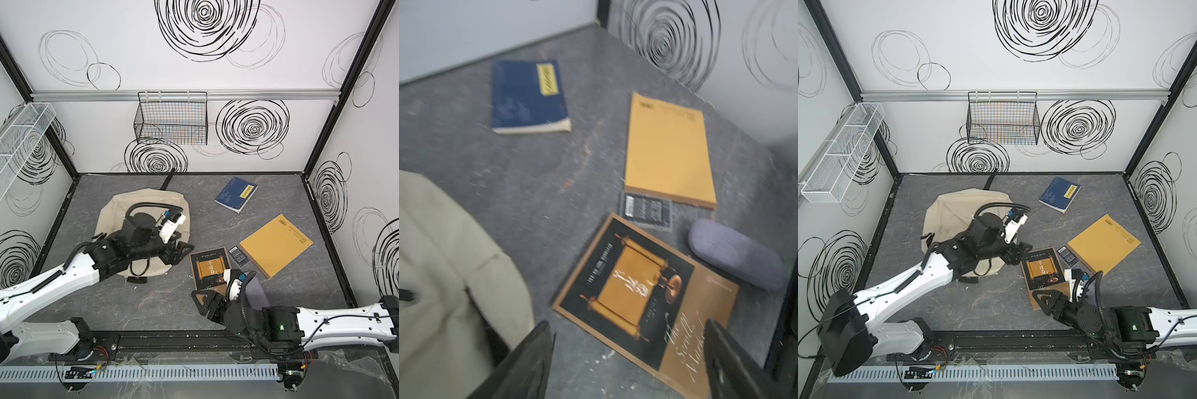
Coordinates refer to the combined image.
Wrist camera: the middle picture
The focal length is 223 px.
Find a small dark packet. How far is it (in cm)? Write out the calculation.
Position in the image: (647, 209)
Opposite edges: (623, 207), (671, 217)
Size in pixels = √((671 − 623)² + (217 − 207)²) = 49 px
True size ≈ 8.2 cm
Depth = focal length × true size ÷ size in pixels = 223 × 8.2 ÷ 49 = 37.3 cm
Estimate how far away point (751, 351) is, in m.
0.309
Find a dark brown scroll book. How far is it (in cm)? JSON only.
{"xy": [643, 293], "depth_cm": 29.9}
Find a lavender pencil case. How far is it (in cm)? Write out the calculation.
Position in the image: (737, 253)
Opposite edges: (688, 230), (787, 280)
Size in pixels = √((787 − 688)² + (280 − 230)²) = 111 px
True size ≈ 16.6 cm
Depth = focal length × true size ÷ size in pixels = 223 × 16.6 ÷ 111 = 33.3 cm
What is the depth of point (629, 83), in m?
0.541
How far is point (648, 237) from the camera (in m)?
0.334
